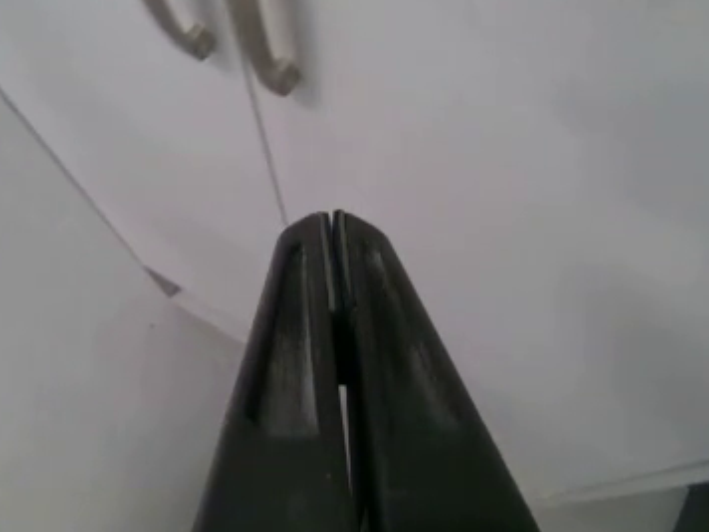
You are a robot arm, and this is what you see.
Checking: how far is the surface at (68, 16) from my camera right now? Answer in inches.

Looks like 12.8 in.

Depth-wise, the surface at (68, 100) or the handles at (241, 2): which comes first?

The handles at (241, 2) sits closer.

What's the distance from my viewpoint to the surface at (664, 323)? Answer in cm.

It's 28.9 cm away.

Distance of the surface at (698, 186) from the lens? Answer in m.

It's about 0.208 m away.

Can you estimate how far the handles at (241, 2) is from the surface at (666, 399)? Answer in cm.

~28.7 cm

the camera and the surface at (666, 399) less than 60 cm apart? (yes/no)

Yes

